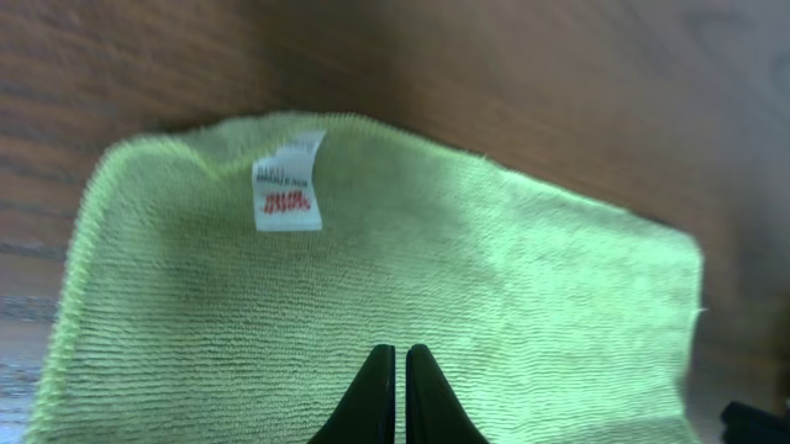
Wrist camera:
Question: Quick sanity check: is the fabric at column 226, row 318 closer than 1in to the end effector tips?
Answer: no

